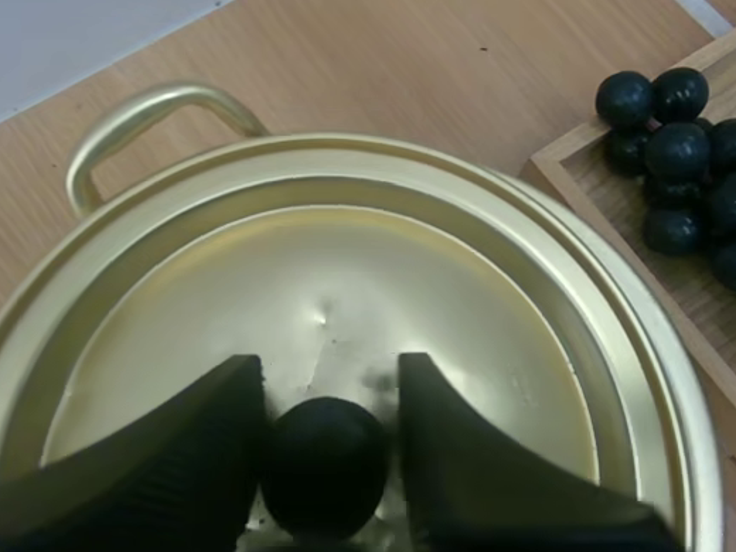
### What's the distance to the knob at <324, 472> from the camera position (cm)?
11.5 centimeters

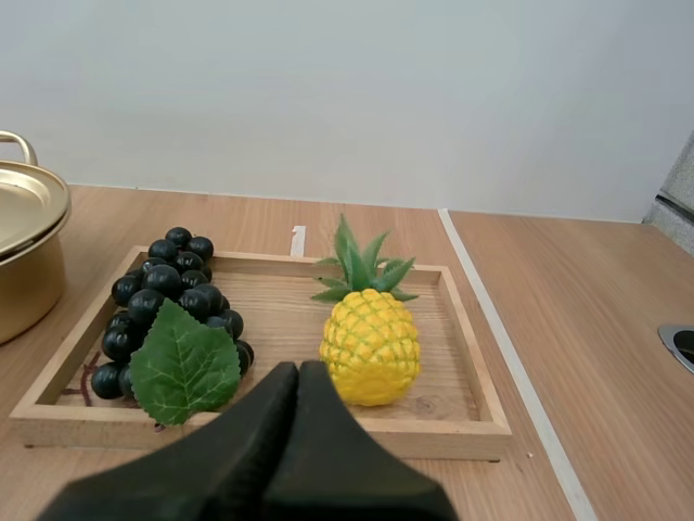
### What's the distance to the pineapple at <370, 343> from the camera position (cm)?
22.5 centimeters

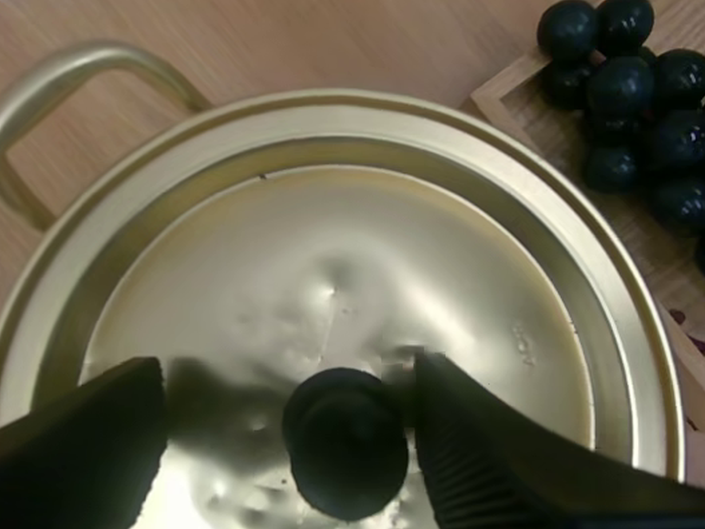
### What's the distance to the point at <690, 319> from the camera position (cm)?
20.2 centimeters

